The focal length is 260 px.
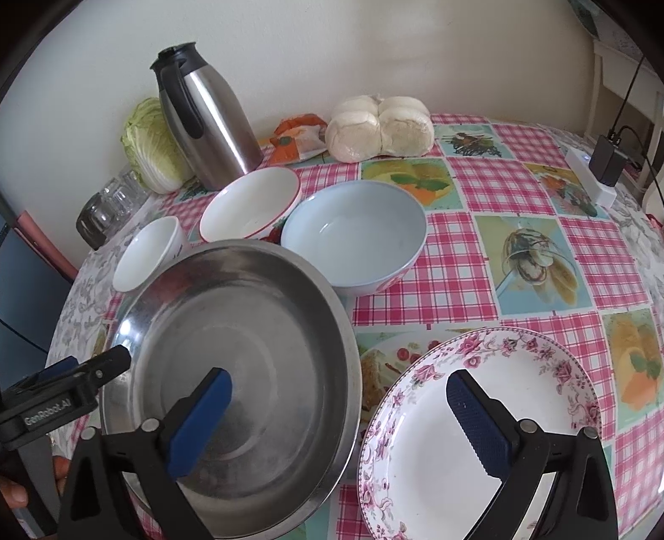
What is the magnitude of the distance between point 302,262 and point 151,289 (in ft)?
0.52

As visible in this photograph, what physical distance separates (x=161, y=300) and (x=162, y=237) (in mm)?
140

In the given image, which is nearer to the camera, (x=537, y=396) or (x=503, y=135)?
(x=537, y=396)

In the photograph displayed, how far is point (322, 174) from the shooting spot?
1.139 ft

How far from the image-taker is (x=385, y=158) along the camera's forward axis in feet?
1.13

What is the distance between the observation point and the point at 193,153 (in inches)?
14.07

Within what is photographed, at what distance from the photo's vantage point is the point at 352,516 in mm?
118

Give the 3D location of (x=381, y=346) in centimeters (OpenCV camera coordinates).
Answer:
(3.8, 5.9, 19.3)

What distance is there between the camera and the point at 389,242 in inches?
8.39

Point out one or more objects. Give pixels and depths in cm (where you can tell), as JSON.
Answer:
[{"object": "steel pan", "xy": [244, 377], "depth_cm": 17.2}, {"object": "pale blue bowl", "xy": [353, 237], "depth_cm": 22.9}, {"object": "floral plate", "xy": [433, 450], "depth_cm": 13.3}, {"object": "table", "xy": [522, 267], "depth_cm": 19.9}, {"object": "white power strip", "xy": [589, 174]}]

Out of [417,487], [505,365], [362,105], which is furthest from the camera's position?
[362,105]

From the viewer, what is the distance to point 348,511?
120 mm

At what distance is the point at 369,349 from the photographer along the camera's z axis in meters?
0.19

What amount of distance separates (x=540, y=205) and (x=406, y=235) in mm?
203

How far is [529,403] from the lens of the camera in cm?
12.9

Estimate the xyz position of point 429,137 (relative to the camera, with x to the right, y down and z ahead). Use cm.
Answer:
(12.8, -18.1, 29.8)

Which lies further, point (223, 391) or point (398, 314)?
point (398, 314)

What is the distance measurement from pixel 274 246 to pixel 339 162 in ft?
0.72
